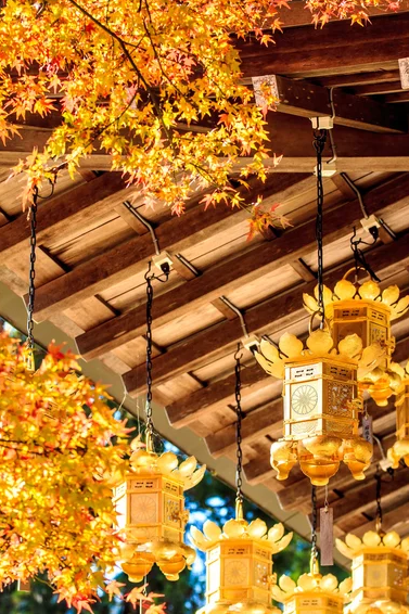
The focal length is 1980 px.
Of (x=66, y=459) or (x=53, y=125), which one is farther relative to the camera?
(x=53, y=125)

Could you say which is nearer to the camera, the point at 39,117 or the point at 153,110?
the point at 153,110

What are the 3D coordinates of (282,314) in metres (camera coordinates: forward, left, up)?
(9.79, -0.39, -0.03)

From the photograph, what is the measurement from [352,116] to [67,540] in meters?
2.99

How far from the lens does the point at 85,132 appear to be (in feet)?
18.4

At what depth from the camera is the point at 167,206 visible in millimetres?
8913

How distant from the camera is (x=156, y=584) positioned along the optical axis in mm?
22358

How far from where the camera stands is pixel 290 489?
40.8 ft

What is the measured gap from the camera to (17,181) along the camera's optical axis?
8.73 m

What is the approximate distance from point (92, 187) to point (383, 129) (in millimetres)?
1639

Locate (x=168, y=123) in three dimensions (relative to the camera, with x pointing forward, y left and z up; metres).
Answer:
(5.59, 0.10, 0.52)

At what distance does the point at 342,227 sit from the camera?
894 cm

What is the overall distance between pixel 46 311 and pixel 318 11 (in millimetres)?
3383

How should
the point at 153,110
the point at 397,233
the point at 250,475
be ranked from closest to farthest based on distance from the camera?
the point at 153,110, the point at 397,233, the point at 250,475

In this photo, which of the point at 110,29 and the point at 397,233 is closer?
the point at 110,29

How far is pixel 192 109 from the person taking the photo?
570cm

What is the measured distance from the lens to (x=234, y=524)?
29.4ft

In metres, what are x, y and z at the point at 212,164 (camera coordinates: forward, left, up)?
(5.98, -0.02, 0.43)

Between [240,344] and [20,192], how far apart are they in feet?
5.93

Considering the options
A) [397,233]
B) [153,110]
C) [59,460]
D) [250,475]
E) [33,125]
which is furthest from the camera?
[250,475]

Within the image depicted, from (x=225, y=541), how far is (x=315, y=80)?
2.66 metres

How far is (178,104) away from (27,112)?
158cm

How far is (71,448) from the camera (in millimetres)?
4608
